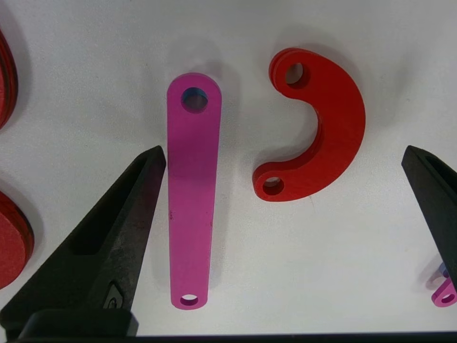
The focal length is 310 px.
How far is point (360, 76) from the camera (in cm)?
12.7
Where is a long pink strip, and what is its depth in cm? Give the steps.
Location: (192, 191)
Opposite edges: (168, 191), (215, 191)
Size in pixels = 215 - 168 = 47 px
True size ~ 2.0 cm
Depth = focal length * true size / size in pixels = 310 * 2.0 / 47 = 13.2 cm
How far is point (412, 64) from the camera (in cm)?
12.7
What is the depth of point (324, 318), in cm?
21.4
